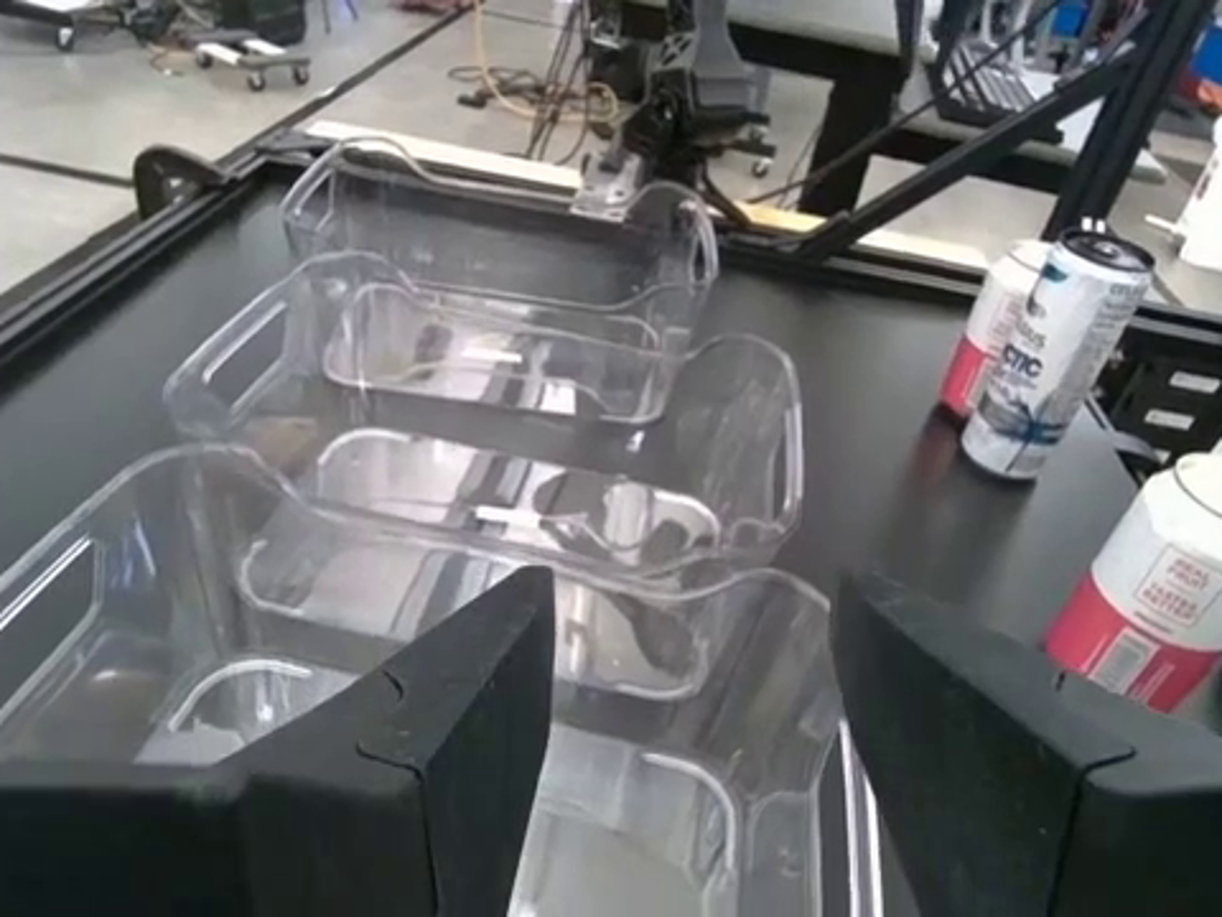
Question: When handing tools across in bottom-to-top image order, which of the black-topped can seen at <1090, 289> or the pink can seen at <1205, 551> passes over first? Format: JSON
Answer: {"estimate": "the pink can"}

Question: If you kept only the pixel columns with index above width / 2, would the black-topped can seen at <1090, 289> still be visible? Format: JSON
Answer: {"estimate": "yes"}

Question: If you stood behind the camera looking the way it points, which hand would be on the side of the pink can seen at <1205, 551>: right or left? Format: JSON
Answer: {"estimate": "right"}

